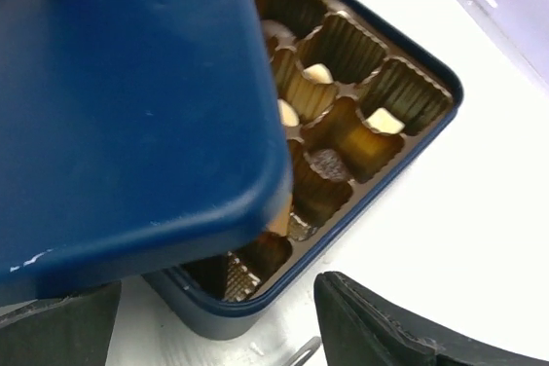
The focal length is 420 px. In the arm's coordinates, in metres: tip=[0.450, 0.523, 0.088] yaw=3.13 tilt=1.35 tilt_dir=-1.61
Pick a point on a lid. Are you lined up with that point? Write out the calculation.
Lid: pixel (50, 150)
Spot straight below the gripper: (214, 278)
Offset right in the picture ≈ -0.053 m
Offset up in the picture ≈ 0.026 m
Picture right, in the arm's axes = (cos(yaw), sin(yaw)) = (cos(3.13), sin(3.13)) = (-1.000, 0.012)
Picture up, in the arm's axes = (-sin(yaw), cos(yaw)) = (-0.012, -1.000)
Move = offset right · picture right + offset up · picture up = -0.053 · (-1.000, 0.012) + 0.026 · (-0.012, -1.000) = (0.053, -0.027) m
New position = tip + move = (0.450, 0.523) + (0.053, -0.027) = (0.503, 0.496) m
Length of the move = √(0.053² + (-0.027)²) = 0.059 m
Lined up (within 0.02 m)? 0.059 ≥ 0.02, so no
